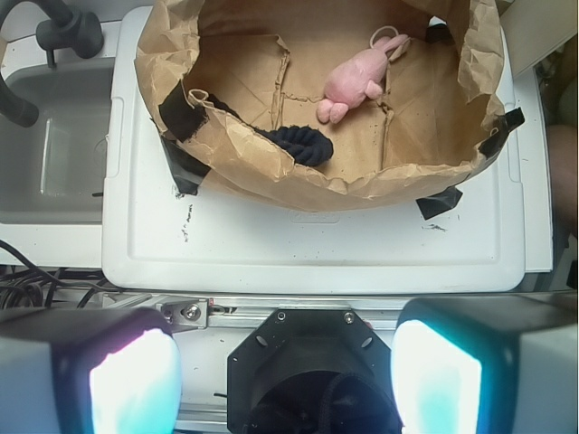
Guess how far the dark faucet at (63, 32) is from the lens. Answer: Approx. 279 mm
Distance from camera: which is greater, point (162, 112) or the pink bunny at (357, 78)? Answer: The pink bunny at (357, 78)
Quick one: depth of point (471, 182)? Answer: Approx. 285 mm
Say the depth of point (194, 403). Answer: Approx. 285 mm
